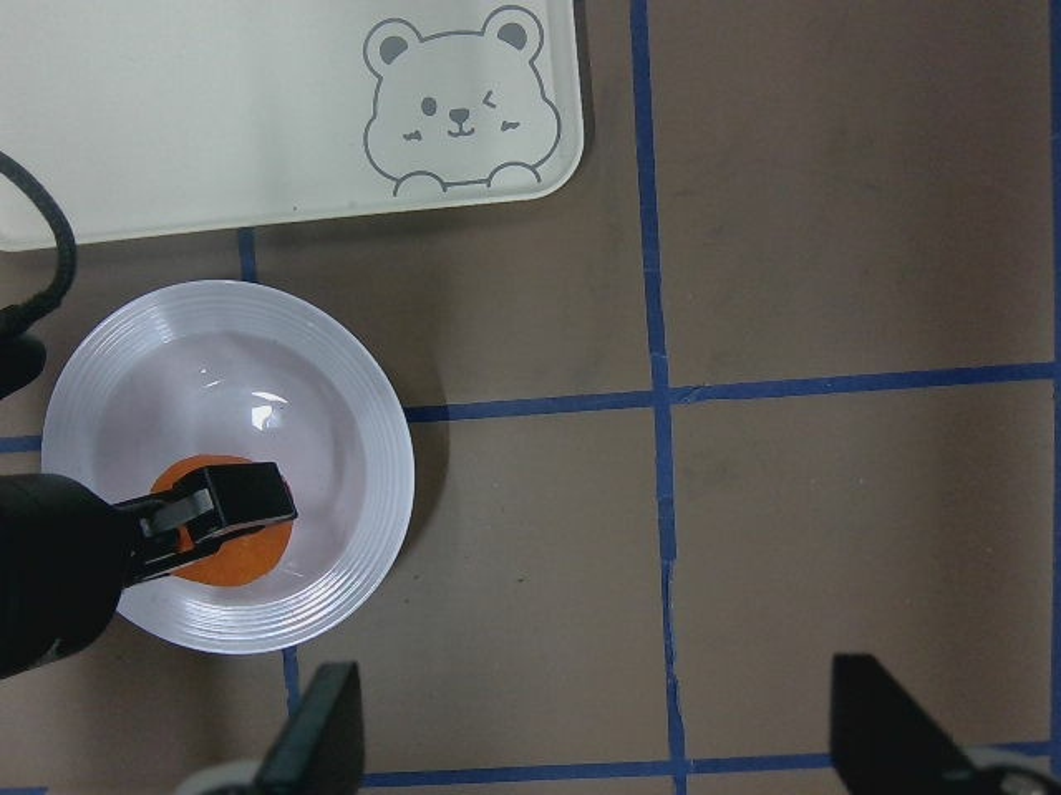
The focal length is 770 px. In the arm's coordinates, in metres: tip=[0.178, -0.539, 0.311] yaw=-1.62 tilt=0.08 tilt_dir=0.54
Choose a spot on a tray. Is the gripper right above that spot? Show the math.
Tray: at (163, 116)
Spot straight below the gripper: (578, 468)
Offset right in the picture ≈ -0.242 m
Offset up in the picture ≈ 0.216 m
Picture right, in the arm's axes = (cos(yaw), sin(yaw)) = (cos(-1.62), sin(-1.62)) = (-0.049, -0.999)
Picture up, in the arm's axes = (-sin(yaw), cos(yaw)) = (0.999, -0.049)
Move = offset right × picture right + offset up × picture up = -0.242 × (-0.049, -0.999) + 0.216 × (0.999, -0.049) = (0.228, 0.231) m
Goal = tip + move = (0.178, -0.539) + (0.228, 0.231) = (0.406, -0.308) m
Distance to move = √(0.228² + 0.231²) = 0.325 m
Lined up (within 0.02 m)? 0.325 ≥ 0.02, so no
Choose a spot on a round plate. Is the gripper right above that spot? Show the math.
Round plate: at (204, 368)
Spot straight below the gripper: (578, 468)
Offset right in the picture ≈ -0.222 m
Offset up in the picture ≈ 0.066 m
Picture right, in the arm's axes = (cos(yaw), sin(yaw)) = (cos(-1.62), sin(-1.62)) = (-0.049, -0.999)
Picture up, in the arm's axes = (-sin(yaw), cos(yaw)) = (0.999, -0.049)
Move = offset right × picture right + offset up × picture up = -0.222 × (-0.049, -0.999) + 0.066 × (0.999, -0.049) = (0.077, 0.219) m
Goal = tip + move = (0.178, -0.539) + (0.077, 0.219) = (0.255, -0.320) m
Distance to move = √(0.077² + 0.219²) = 0.232 m
Lined up (within 0.02 m)? 0.232 ≥ 0.02, so no
